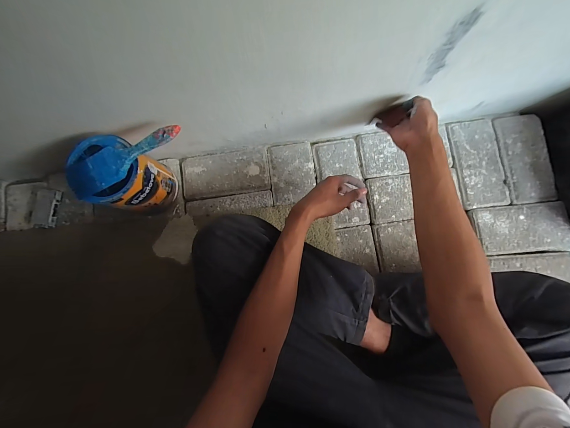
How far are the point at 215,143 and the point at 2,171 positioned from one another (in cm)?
56.3

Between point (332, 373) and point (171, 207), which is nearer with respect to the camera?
point (332, 373)

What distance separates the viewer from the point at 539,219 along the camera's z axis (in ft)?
1.899

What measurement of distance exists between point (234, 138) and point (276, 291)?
38.2cm

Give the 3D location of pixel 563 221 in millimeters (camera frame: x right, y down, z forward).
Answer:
(624, 16, 576)

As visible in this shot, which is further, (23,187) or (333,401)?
(23,187)

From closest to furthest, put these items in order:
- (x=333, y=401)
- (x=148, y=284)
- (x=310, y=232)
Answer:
(x=333, y=401), (x=310, y=232), (x=148, y=284)

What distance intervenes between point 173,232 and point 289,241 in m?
0.320

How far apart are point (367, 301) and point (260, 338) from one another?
0.226 meters

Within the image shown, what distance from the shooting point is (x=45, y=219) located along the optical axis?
1.939 ft

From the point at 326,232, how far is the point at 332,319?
20.1 centimetres

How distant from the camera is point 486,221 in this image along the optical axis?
58.1cm

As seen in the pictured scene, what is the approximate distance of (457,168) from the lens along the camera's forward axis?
60.6 centimetres

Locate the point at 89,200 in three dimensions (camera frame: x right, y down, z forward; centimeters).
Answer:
(-34.3, -2.4, 45.1)

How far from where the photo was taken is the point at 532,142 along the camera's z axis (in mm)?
603

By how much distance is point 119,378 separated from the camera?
2.781ft

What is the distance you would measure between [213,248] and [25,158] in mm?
726

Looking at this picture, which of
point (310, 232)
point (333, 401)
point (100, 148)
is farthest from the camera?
point (310, 232)

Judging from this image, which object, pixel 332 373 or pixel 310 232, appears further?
pixel 310 232

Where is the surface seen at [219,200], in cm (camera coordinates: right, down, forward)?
(-15.7, -3.1, 61.8)

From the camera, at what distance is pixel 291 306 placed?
378 millimetres

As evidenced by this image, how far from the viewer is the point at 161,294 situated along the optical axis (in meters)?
0.866

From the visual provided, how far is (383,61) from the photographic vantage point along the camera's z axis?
468mm
